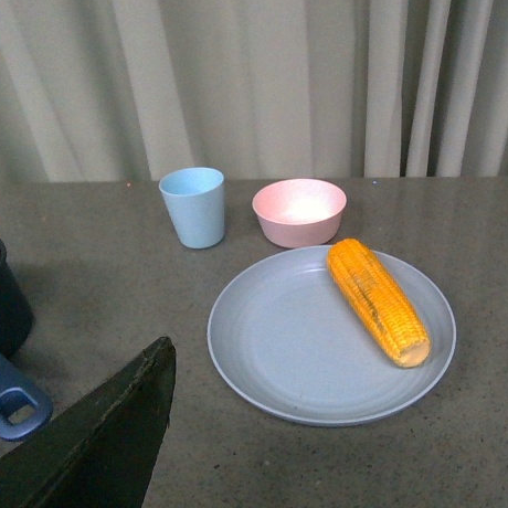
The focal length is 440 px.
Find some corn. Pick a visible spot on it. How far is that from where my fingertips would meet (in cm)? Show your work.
Where the fingertips would meet: at (354, 347), depth ≈ 10.0 cm
Corn: at (369, 287), depth ≈ 40.9 cm
Forward = object depth - fingertip depth = 40.9 - 10.0 = 30.9 cm
Right of the fingertips ≈ 3.8 cm
Down from the fingertips ≈ 1.4 cm
Distance = √(forward² + right² + down²) = √(30.9² + 3.8² + 1.4²) = 31.2 cm
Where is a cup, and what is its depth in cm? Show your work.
Pixel: (198, 207)
Edge pixels: (191, 168), (193, 248)
Apparent span = √((193 - 191)² + (248 - 168)²) = 80 px
Actual span ≈ 10.1 cm
Depth = focal length × actual span / apparent span = 440 × 10.1 / 80 = 55.5 cm
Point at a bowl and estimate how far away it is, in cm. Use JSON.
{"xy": [298, 210], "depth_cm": 60.9}
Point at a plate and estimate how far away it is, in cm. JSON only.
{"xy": [290, 347], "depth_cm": 40.9}
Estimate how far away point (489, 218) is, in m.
0.61
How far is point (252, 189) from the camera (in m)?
0.70
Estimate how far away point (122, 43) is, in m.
0.60
